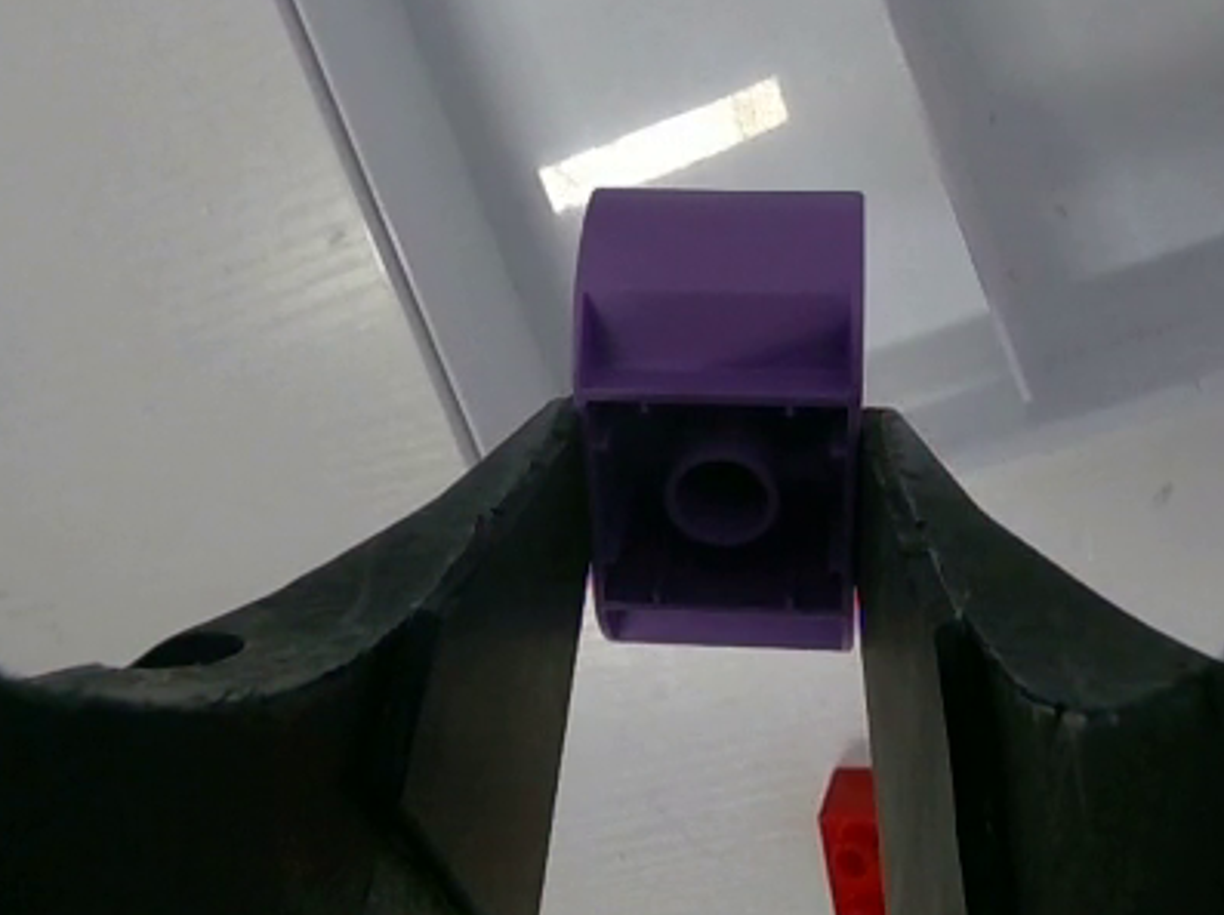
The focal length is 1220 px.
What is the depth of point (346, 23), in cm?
25.7
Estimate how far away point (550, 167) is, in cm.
26.0
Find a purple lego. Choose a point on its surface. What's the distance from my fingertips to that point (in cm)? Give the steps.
Where the fingertips would meet: pixel (724, 434), depth: about 14.9 cm
Purple lego: pixel (719, 414), depth: about 13.5 cm
Forward = object depth - fingertip depth = 13.5 - 14.9 = -1.4 cm
Right of the fingertips: about 0.0 cm
Down from the fingertips: about -0.4 cm
Distance = sqrt(forward^2 + right^2 + down^2) = sqrt((-1.4)^2 + 0.0^2 + (-0.4)^2) = 1.5 cm
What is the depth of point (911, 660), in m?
0.087
